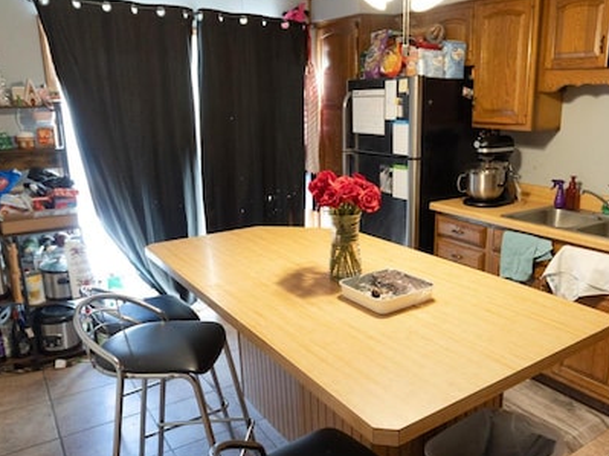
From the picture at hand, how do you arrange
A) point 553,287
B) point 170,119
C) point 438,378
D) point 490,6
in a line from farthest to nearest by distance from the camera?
point 170,119
point 490,6
point 553,287
point 438,378

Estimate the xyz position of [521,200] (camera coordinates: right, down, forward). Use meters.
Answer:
(1.39, -0.18, 3.18)

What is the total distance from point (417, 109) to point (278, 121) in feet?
4.35

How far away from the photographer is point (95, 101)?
11.1 ft

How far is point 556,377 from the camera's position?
101 inches

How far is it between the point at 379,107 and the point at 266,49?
111 centimetres

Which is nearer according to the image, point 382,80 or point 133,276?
point 382,80

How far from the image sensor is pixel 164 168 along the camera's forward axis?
12.0 ft

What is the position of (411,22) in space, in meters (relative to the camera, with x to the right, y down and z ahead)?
(0.75, -1.42, 3.55)

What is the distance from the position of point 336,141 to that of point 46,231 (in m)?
2.05

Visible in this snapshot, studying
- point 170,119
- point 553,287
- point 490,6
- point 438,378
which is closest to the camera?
point 438,378

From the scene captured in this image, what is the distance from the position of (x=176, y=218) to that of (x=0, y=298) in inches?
45.2

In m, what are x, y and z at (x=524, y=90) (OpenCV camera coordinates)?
(1.24, -0.78, 2.81)

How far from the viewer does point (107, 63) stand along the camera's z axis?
338 cm

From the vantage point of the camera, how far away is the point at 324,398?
113cm

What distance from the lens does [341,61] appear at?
3.87 meters

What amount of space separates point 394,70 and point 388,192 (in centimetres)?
77

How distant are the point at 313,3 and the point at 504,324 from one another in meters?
3.40

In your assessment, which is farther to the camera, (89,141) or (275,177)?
(275,177)

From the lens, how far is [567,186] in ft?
9.64

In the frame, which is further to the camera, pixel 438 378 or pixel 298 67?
pixel 298 67

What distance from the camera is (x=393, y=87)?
10.2ft

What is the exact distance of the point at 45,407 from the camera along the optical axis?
276 cm
